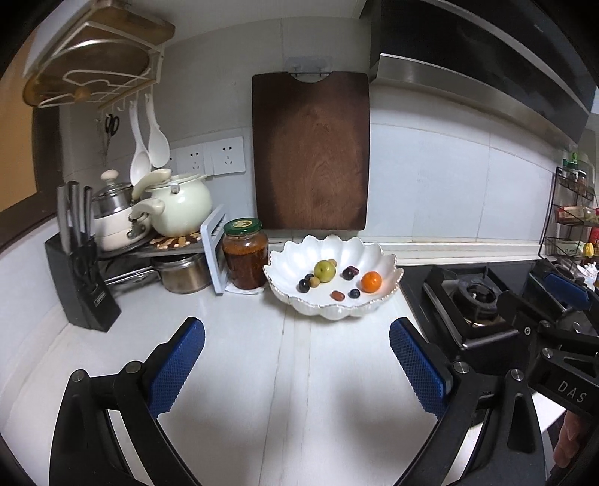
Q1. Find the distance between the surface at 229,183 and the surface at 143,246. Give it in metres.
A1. ~0.267 meters

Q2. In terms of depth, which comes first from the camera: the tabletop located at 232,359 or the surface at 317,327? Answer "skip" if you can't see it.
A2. The tabletop located at 232,359

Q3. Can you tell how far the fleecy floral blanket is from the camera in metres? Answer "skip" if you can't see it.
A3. skip

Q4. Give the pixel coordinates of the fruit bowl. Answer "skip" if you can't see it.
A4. 285,262

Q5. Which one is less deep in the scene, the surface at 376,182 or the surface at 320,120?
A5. The surface at 320,120

